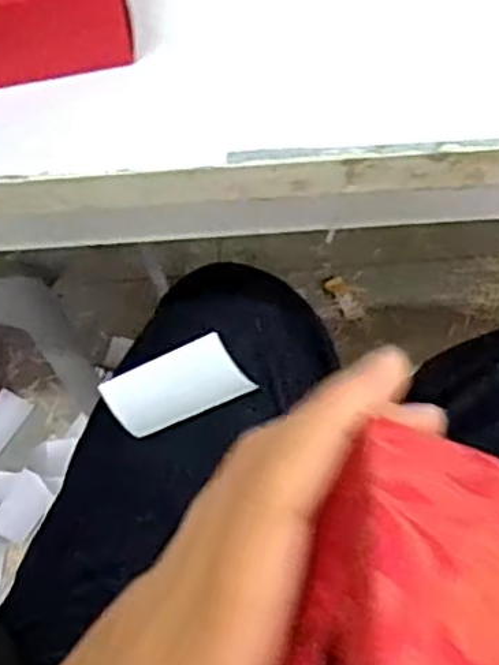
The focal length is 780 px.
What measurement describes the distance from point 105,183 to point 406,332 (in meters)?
0.81

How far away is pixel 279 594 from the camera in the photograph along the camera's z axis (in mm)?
155

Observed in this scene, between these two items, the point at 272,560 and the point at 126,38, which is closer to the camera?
the point at 272,560

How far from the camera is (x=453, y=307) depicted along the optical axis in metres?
1.14

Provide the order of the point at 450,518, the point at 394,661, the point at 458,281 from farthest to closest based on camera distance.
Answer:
the point at 458,281
the point at 450,518
the point at 394,661

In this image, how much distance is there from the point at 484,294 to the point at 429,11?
79.7 cm

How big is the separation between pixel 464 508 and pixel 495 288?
1.06 metres

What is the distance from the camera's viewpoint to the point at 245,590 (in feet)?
0.51

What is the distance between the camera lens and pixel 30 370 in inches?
44.05

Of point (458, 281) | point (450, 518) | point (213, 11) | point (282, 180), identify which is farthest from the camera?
point (458, 281)

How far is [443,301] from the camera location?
1.15 metres

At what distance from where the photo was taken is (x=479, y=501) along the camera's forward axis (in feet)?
0.51

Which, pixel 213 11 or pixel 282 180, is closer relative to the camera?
pixel 282 180

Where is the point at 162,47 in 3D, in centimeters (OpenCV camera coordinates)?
(-4.3, -14.0, 39.3)

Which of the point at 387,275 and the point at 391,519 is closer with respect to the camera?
the point at 391,519

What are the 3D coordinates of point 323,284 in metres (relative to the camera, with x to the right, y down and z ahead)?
(0.108, -0.069, 1.159)

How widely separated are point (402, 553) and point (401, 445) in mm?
24

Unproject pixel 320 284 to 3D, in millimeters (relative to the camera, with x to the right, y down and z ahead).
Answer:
(105, -70, 1167)

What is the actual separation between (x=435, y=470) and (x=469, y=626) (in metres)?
0.03

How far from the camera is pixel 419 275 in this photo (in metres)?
1.19

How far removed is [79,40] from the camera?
372 mm

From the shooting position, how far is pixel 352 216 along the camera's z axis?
42.0cm

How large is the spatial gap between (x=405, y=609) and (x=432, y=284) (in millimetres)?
1082
